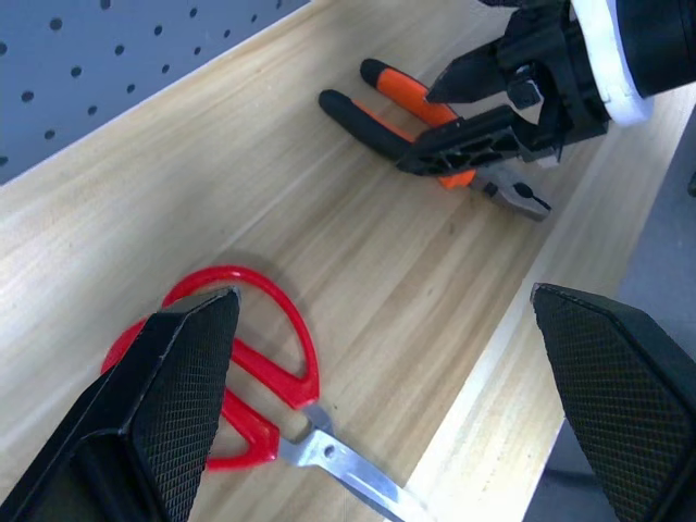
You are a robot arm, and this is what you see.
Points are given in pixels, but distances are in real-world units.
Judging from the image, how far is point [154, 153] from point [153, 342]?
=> 191 mm
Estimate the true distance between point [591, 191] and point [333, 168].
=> 183 mm
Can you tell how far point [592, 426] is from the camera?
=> 79 mm
